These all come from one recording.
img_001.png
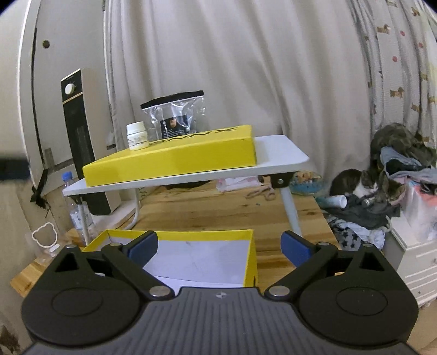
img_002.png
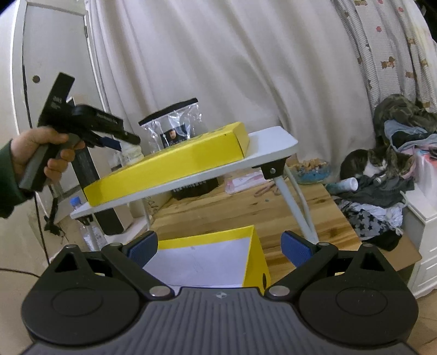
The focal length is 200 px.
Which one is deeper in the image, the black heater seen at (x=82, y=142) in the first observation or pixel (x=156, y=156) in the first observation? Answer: The farther one is the black heater seen at (x=82, y=142) in the first observation.
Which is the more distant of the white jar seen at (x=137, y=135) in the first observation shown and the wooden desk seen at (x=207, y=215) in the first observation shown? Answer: That's the wooden desk.
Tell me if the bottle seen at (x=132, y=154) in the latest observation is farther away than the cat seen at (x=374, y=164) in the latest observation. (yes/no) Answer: no
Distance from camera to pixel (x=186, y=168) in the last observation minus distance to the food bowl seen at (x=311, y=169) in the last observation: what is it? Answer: Close to -32.6 cm.
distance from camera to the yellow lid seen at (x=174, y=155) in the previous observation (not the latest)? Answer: Estimated at 26.2 cm.
